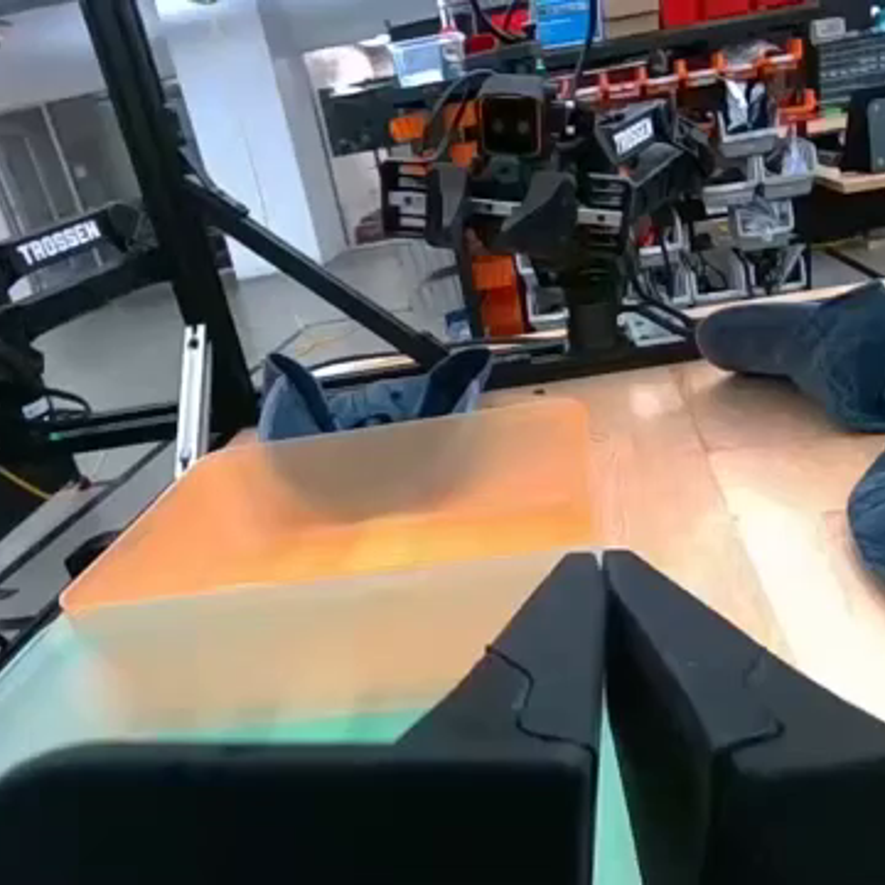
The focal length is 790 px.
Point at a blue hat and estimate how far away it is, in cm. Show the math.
Location: (864, 347)
Endpoints: (842, 295), (865, 428)
Span in pixels = sqrt((865 - 842)^2 + (428 - 295)^2) = 135 px
Real span: about 9.2 cm
Distance = focal length * real span / span in pixels = 790 * 9.2 / 135 = 53.8 cm
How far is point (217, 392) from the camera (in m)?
0.773
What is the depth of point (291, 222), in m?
5.391
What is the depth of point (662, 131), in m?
0.829
